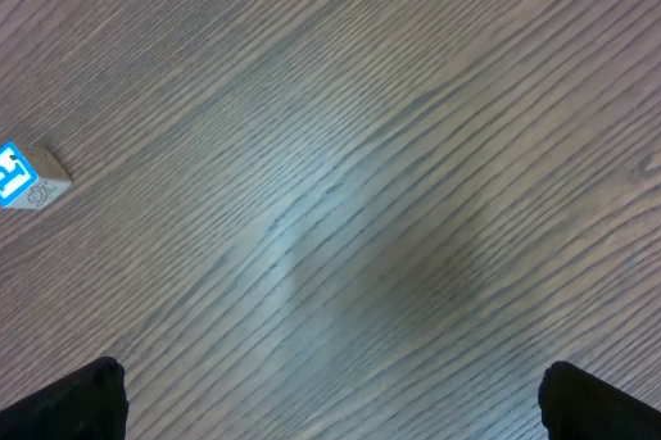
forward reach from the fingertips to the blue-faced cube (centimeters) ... 16.7
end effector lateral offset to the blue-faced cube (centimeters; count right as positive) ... -19.4
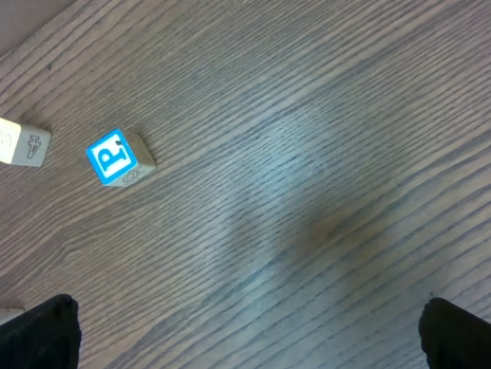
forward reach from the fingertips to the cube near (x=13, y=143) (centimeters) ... 16.3
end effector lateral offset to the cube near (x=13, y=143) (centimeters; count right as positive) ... -17.7
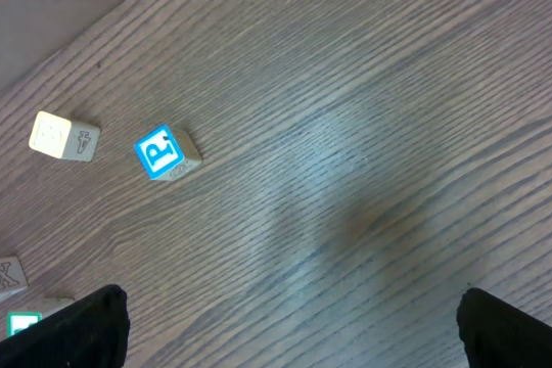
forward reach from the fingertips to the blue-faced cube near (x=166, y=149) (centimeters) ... 14.9
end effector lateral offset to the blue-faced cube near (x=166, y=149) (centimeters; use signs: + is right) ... -9.6
